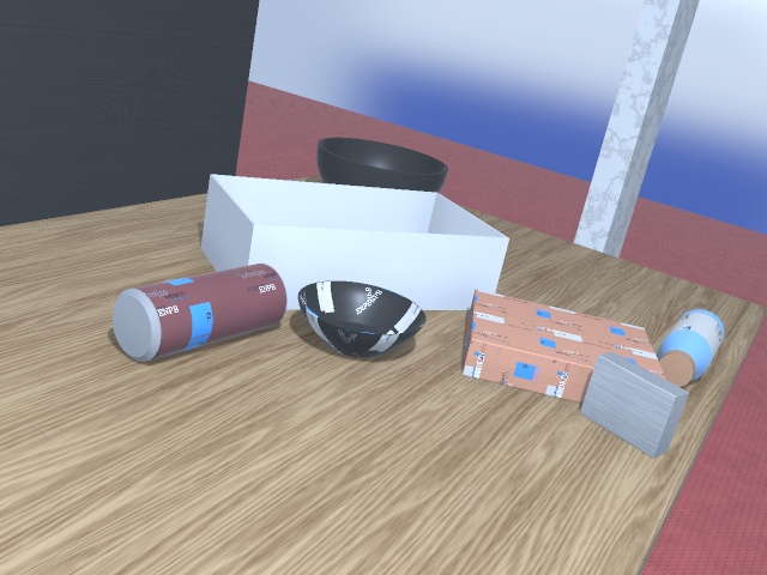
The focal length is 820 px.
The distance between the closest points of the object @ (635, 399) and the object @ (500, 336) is 0.004 meters.
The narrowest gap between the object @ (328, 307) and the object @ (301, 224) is 0.016 meters.
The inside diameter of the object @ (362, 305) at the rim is 0.105 meters.
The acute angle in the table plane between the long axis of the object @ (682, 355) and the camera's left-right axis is 60 degrees.
